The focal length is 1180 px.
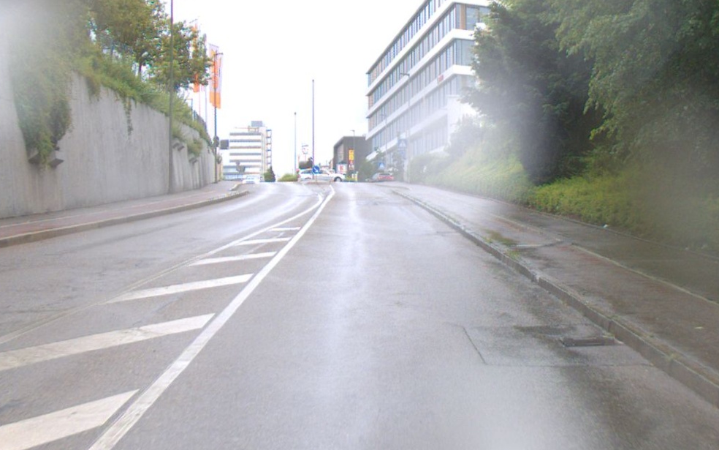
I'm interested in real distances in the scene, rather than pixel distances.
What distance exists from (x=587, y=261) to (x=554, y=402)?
367 inches

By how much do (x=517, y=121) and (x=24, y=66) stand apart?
16.1m

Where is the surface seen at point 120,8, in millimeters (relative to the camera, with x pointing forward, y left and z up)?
(44501, 8936, 7736)

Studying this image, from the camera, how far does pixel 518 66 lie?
1425 inches

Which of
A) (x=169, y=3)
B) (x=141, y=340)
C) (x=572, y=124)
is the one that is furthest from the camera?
(x=169, y=3)

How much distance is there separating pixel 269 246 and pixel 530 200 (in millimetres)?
16868

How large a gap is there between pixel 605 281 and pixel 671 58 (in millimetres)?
10743

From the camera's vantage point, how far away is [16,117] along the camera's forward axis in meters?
29.2

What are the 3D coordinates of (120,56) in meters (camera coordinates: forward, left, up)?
(46.92, 9.39, 6.32)

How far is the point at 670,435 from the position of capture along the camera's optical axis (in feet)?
22.0

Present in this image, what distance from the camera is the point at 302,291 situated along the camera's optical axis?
14.5 metres

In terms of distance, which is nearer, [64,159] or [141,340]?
[141,340]

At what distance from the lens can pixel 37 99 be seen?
3022 centimetres

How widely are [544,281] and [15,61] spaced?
18272 mm

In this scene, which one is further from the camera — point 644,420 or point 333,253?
point 333,253

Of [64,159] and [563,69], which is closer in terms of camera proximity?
[64,159]

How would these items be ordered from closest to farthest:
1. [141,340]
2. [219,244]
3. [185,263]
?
[141,340], [185,263], [219,244]

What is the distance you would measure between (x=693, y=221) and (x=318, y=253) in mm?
6222

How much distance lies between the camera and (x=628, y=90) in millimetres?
22127

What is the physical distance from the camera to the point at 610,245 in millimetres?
19766

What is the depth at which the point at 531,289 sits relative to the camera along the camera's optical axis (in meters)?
14.5

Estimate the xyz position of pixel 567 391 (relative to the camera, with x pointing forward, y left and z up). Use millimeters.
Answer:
(8080, -1426, -1090)

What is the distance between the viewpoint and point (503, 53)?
3711cm
